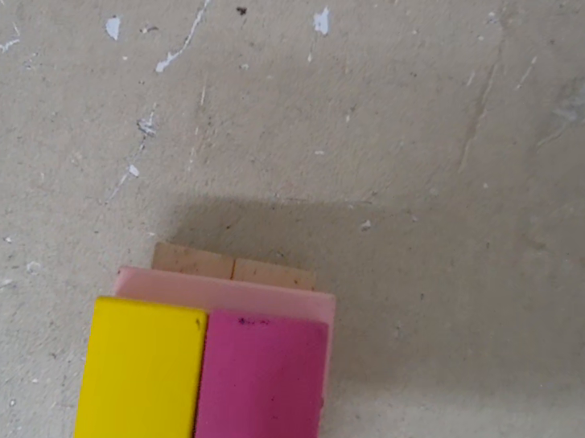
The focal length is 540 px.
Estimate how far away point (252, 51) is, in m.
0.18
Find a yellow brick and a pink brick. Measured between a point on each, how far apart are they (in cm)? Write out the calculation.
Yellow brick: at (134, 421), depth ≈ 13.2 cm
Pink brick: at (263, 361), depth ≈ 13.2 cm
Difference in the image plane ≈ 3.4 cm
Depth difference = 13.2 - 13.2 = 0.0 cm
Straight-line distance = sqrt(difference in the image plane^2 + depth difference^2) = sqrt(3.4^2 + 0.0^2) = 3.4 cm
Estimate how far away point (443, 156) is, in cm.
17.7
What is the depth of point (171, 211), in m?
0.18
